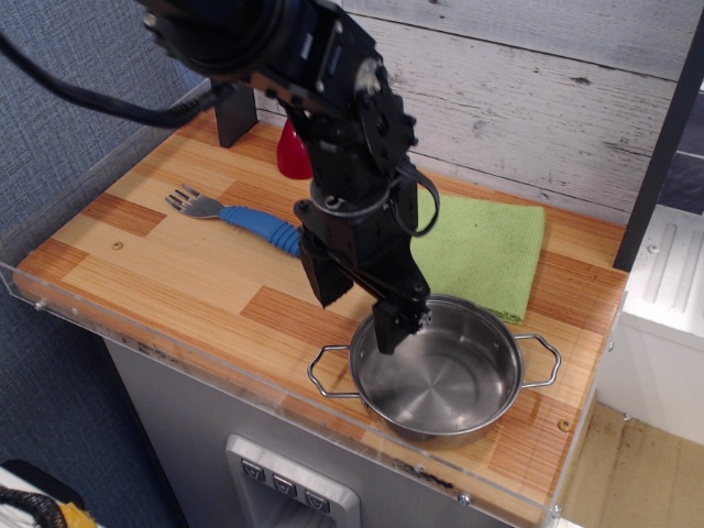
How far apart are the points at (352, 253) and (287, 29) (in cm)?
16.0
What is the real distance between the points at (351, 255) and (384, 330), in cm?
4.8
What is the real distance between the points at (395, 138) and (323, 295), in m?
0.14
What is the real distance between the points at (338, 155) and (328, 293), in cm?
13.5
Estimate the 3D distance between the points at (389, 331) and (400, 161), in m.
0.10
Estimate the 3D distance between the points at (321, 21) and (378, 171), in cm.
8.4
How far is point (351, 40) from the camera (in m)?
0.26
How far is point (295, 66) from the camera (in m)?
0.24
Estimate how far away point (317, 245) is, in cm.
39.6
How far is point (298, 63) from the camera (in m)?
0.24
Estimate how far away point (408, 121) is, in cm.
32.2
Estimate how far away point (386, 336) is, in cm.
37.3
